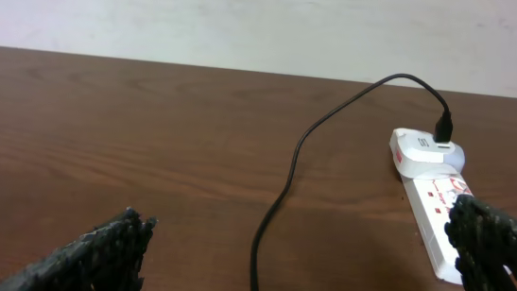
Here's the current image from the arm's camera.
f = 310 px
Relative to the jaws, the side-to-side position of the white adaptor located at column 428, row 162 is 0.148 metres to the right.
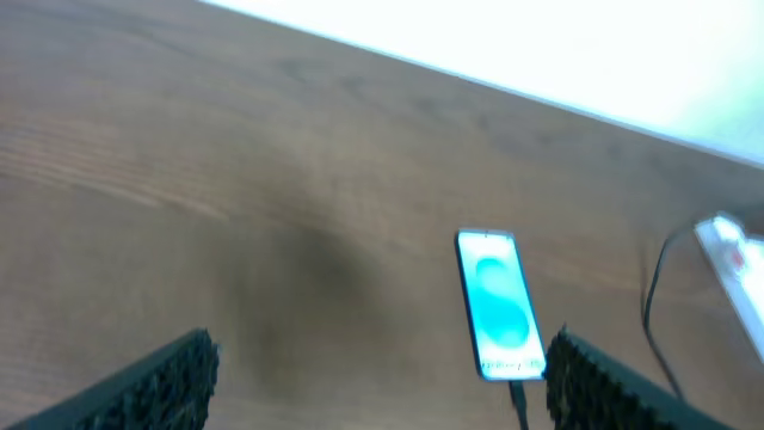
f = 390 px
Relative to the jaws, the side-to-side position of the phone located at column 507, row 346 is 0.120 metres to the right.
